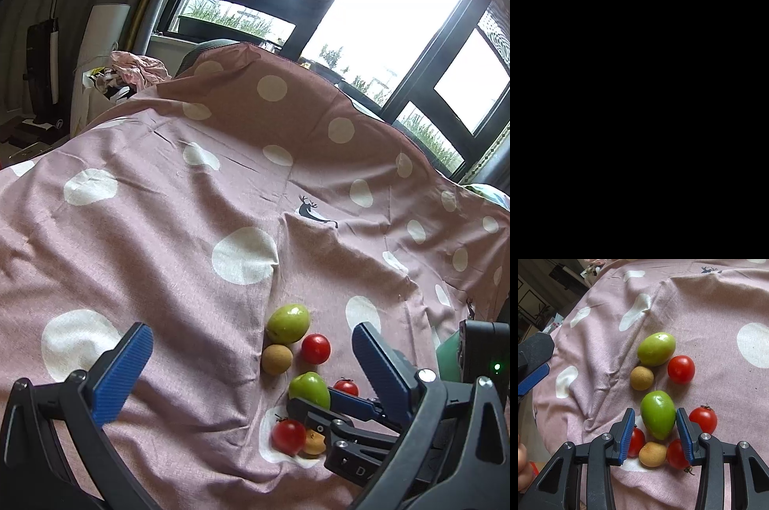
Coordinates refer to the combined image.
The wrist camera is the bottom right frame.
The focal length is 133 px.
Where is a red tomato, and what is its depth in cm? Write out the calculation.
Location: (681, 369)
Edges: (681, 355), (681, 384)
Apparent size = 384 − 355 = 29 px
True size ≈ 2.9 cm
Depth = focal length × true size ÷ apparent size = 133 × 2.9 ÷ 29 = 13.3 cm
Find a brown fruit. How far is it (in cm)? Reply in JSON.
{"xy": [652, 454], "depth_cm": 10.5}
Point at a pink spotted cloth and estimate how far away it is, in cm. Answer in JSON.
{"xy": [731, 300], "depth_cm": 14.9}
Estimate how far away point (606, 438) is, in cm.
7.5
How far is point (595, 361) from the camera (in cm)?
15.8
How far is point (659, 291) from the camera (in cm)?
17.2
